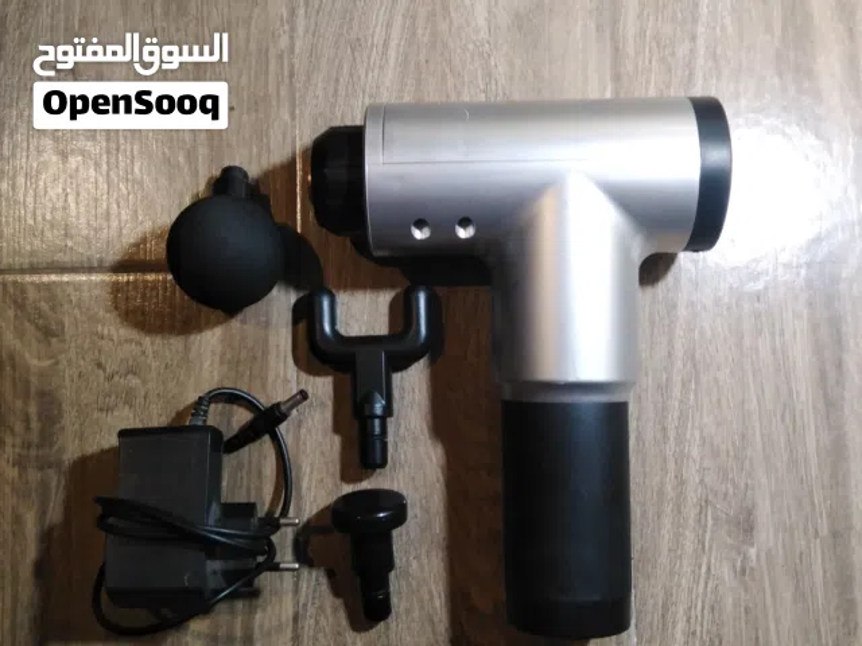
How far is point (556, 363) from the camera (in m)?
0.332
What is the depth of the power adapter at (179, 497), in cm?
37.1
